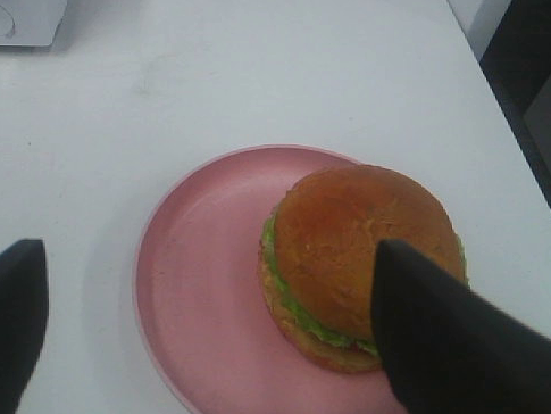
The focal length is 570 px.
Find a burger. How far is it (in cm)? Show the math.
Pixel: (324, 231)
Endpoints: (281, 332), (423, 187)
Span in the image = √((423 - 281)² + (332 - 187)²) = 203 px
True span ≈ 11.9 cm
Distance from the camera = focal length × true span / span in the image = 570 × 11.9 / 203 = 33.4 cm
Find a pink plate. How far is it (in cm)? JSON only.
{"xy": [220, 354], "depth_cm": 34.6}
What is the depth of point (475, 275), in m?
0.395
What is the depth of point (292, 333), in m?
0.337
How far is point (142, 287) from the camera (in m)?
0.362
